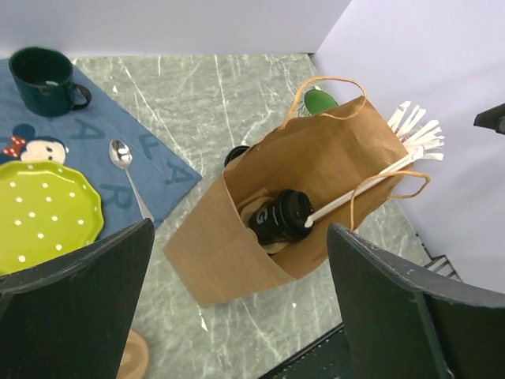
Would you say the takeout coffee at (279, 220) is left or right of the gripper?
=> right
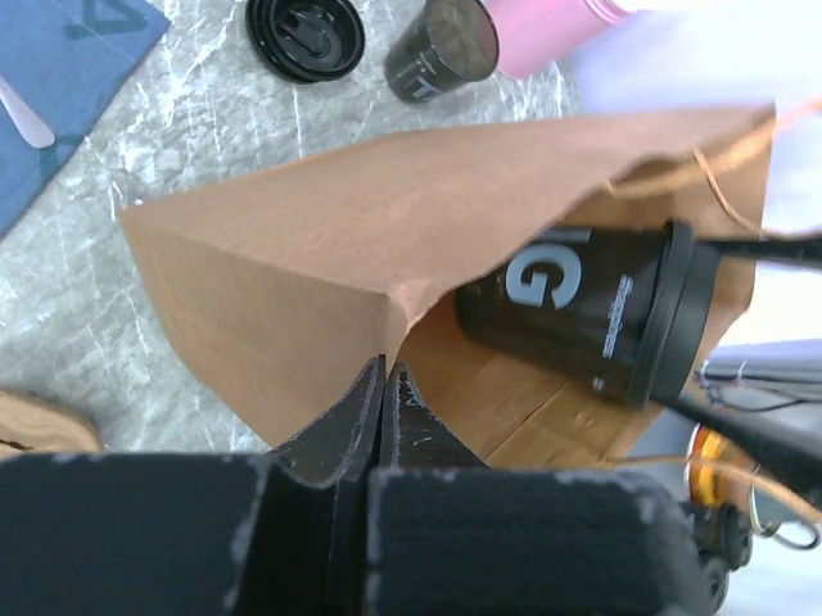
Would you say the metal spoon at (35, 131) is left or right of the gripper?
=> left
